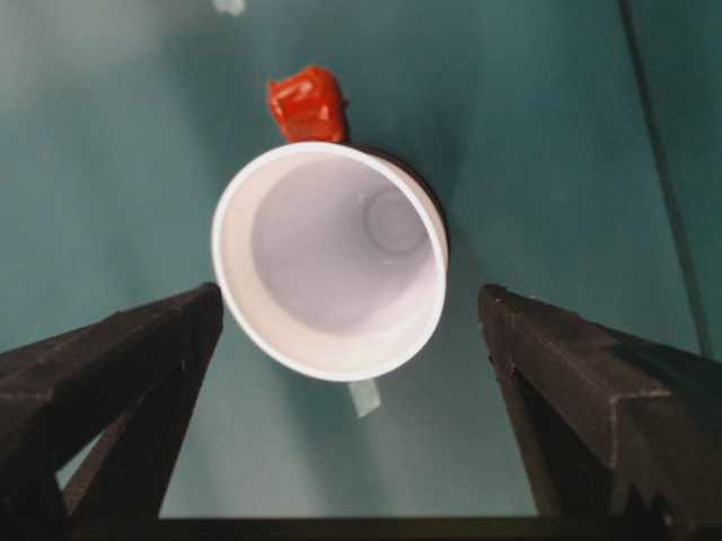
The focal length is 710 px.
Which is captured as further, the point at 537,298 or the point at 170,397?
the point at 537,298

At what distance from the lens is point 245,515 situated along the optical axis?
352 millimetres

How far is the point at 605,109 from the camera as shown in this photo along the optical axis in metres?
0.299

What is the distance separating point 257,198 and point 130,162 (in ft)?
0.330

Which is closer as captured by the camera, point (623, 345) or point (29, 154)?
point (623, 345)

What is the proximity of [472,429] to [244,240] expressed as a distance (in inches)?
5.99

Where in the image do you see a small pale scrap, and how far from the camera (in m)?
(364, 398), 0.334 m

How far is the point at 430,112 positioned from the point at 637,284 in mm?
121

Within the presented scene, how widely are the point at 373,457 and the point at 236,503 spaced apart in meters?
0.074

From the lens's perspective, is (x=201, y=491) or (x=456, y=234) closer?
(x=456, y=234)

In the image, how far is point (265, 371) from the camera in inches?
13.15

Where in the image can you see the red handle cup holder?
(434, 204)

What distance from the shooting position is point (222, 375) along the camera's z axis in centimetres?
33.5

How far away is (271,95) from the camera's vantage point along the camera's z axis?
24.1cm

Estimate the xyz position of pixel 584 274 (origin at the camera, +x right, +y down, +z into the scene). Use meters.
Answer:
(0.094, -0.013, 0.318)

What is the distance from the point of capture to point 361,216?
303 mm

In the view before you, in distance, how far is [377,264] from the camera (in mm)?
302

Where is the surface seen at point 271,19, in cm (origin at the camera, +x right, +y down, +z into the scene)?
(-4.4, -12.0, 29.5)

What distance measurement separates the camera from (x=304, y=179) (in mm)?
257

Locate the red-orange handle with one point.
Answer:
(307,104)

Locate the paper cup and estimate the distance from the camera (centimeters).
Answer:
(329, 256), 28.5 centimeters
